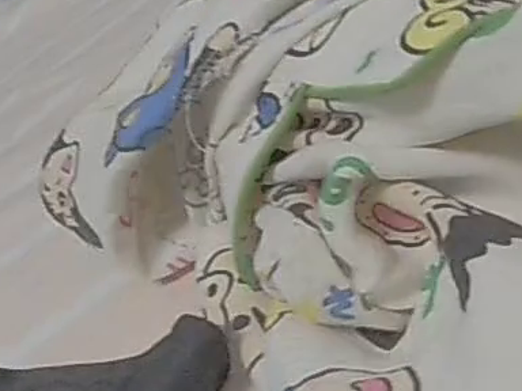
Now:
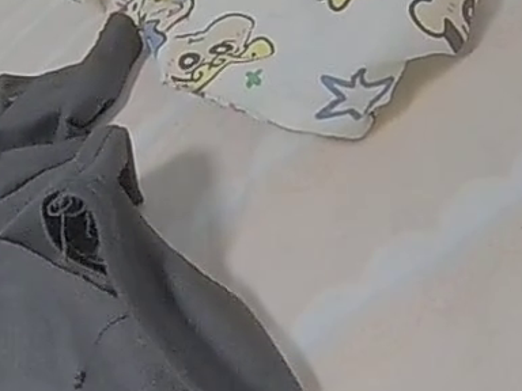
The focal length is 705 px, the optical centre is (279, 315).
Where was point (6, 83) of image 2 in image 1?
out of view
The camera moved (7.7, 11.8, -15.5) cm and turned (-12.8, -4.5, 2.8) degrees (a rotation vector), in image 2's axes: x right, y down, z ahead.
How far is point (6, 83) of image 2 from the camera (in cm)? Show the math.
Match in image 1: out of view, so can't triangulate
Depth: about 41.1 cm
